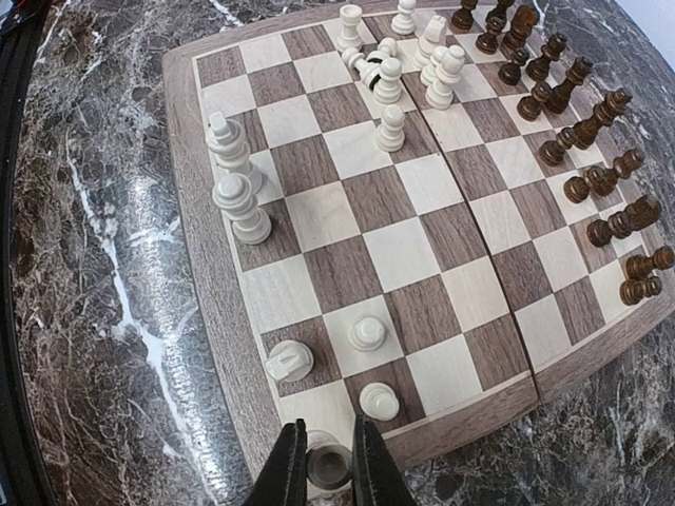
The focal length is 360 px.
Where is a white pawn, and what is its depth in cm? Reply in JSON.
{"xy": [233, 195], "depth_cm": 12.8}
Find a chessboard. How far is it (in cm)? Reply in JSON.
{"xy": [448, 237], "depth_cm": 17.2}
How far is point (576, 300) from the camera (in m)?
0.163
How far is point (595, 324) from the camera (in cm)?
15.9
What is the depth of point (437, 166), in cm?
18.3
